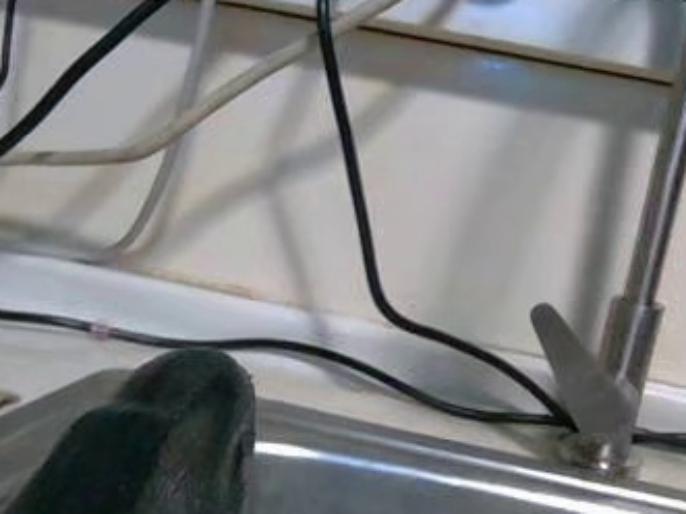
What depth would a depth sensor at the camera report for pixel (224, 494)? (Unit: millimetres)
89 millimeters.
Is distance camera to pixel (239, 332) smaller than 400 millimeters?
No.
Please compute the straight-line distance between pixel (239, 332) and pixel (318, 409). (Unit: millimetres)
91 millimeters.
How far away does pixel (318, 409) sit from the point where this was shot? (Unit: millimetres)
458 millimeters.
Tell me the distance between pixel (452, 411) and pixel (318, 13). (Unit: millimetres)
229 millimeters.
